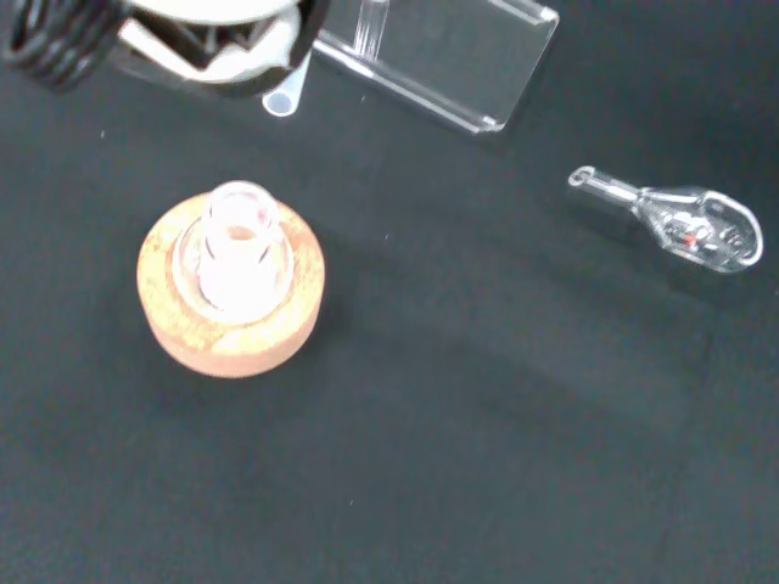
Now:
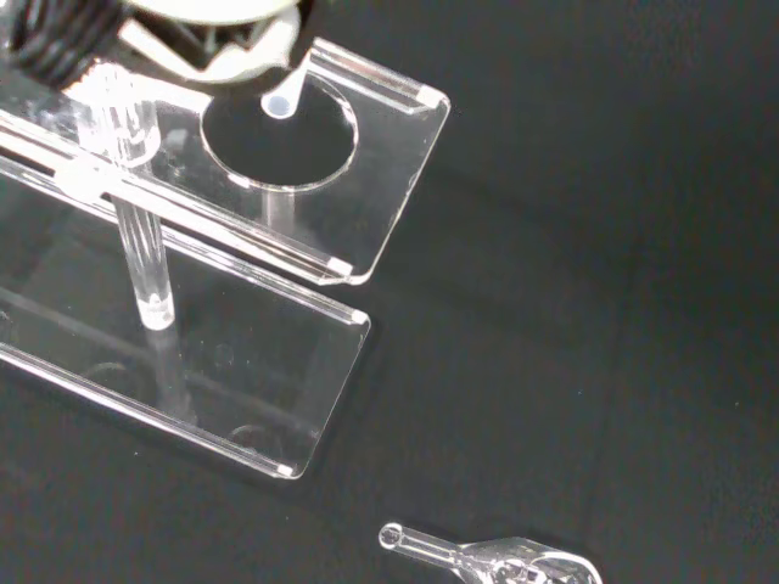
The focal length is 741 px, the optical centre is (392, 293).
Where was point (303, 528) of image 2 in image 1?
[506, 164]
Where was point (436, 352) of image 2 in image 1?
[612, 47]
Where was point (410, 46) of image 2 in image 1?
out of view
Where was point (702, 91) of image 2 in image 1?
out of view
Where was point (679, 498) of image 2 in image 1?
out of view
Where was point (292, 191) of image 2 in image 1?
out of view
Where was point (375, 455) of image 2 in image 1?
[563, 119]
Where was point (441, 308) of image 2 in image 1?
[615, 14]
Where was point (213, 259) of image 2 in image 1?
out of view
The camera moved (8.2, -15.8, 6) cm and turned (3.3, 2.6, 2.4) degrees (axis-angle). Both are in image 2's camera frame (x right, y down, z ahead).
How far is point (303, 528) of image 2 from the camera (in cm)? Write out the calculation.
In image 1: (506, 164)
Lens distortion: small
With the camera's turn undone = (506, 164) rotated by (-3.3, -2.6, -2.4) degrees = (466, 204)
Shift in y = 204 - 528 = -324 px
Pixels from centre = 204 - 293 = -89 px
Depth = (focal length * move down - pixels from centre * move ahead) / shift = (741 * (-15.8) - (-89) * 6) / (-324) = (-11707.8 - (-534)) / (-324) = -11173.8 / (-324) = 34.5 cm
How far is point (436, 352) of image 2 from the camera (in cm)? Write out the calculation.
In image 1: (612, 47)
Lens distortion: small
With the camera's turn undone = (612, 47) rotated by (-3.3, -2.6, -2.4) degrees = (563, 88)
Shift in y = 88 - 352 = -264 px
Pixels from centre = 88 - 293 = -205 px
Depth = (focal length * move down - pixels from centre * move ahead) / shift = (741 * (-15.8) - (-205) * 6) / (-264) = (-11707.8 - (-1230)) / (-264) = -10477.8 / (-264) = 39.7 cm
